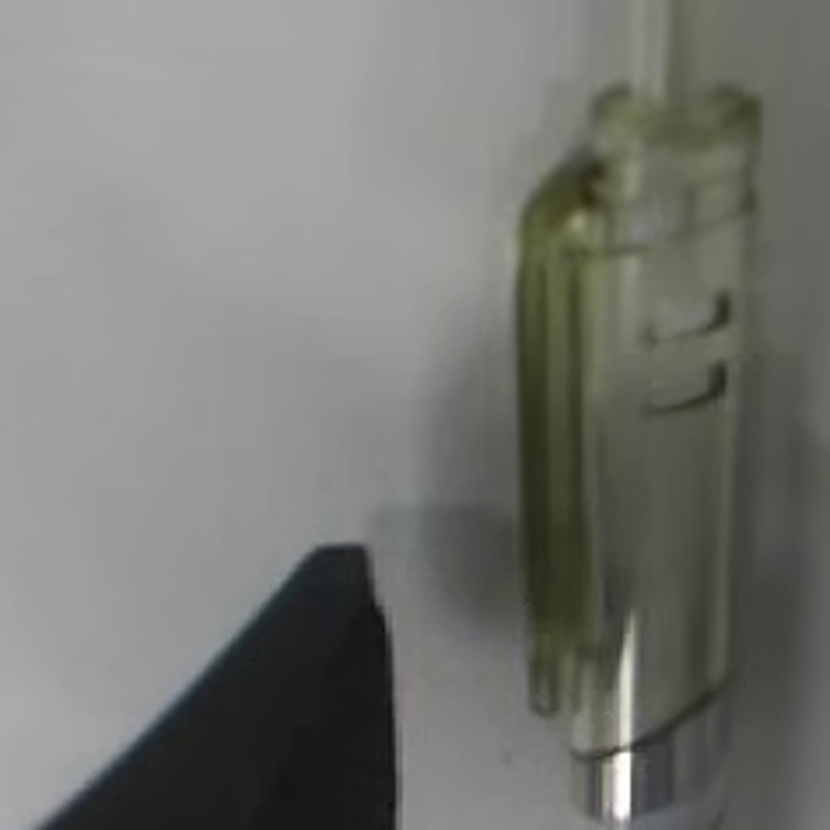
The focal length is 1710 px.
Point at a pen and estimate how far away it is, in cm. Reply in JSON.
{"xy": [653, 614], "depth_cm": 11.5}
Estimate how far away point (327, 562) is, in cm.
10.9
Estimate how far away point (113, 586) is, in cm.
13.1
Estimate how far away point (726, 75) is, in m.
0.112
